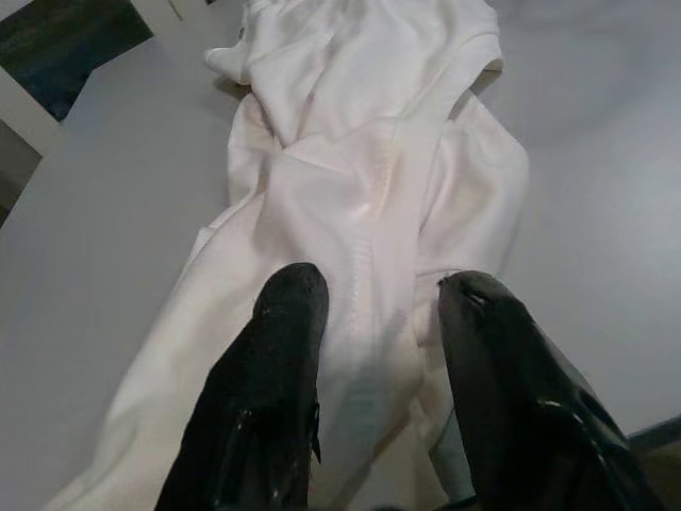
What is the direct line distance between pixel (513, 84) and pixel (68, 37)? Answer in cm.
95.7 centimeters.

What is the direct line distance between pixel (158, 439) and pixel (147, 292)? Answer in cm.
12.2 centimeters.

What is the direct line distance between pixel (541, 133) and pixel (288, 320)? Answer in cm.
14.9 centimeters.

